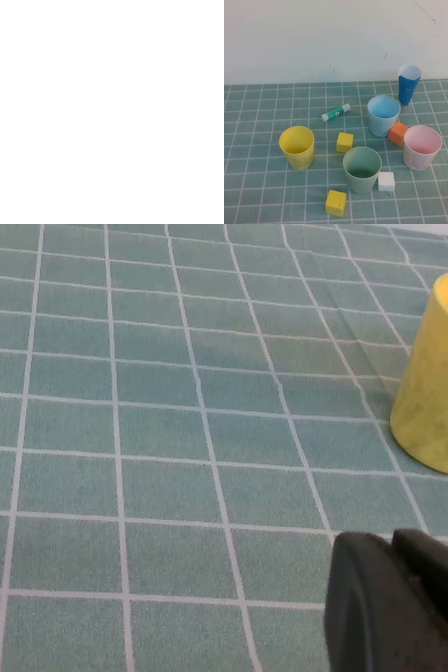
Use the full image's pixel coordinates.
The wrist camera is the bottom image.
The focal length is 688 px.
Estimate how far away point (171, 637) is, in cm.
26.4
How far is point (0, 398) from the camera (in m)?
0.358
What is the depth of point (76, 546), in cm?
29.1
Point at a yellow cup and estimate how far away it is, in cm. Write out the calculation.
Position in the image: (447, 386)
Edge pixels: (437, 278), (437, 470)
Span in the image = 470 - 278 = 192 px
Actual span ≈ 9.7 cm
Distance = focal length × actual span / span in the image = 688 × 9.7 / 192 = 34.8 cm
